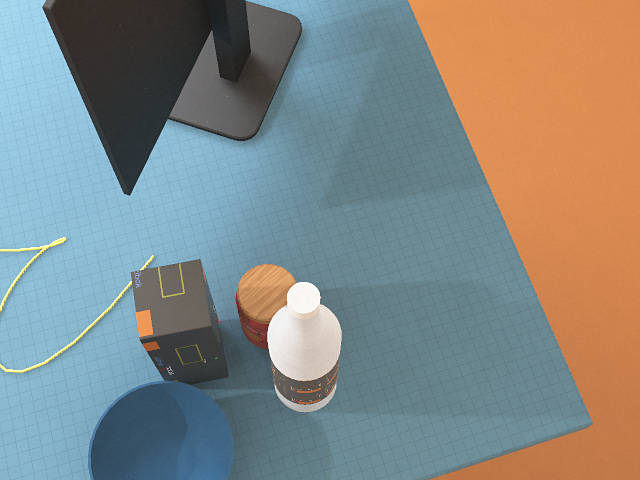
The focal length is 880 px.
Give the 3D distance separating the bottle seen at (304, 350) and the monitor seen at (156, 60). (Unit: m)

0.372

Give the 3D distance separating the jar seen at (261, 300) and the surface at (457, 429). (Unit: m)

0.284

Give the 3D distance separating the surface at (345, 351) and the surface at (103, 457). (Unit: m)

0.310

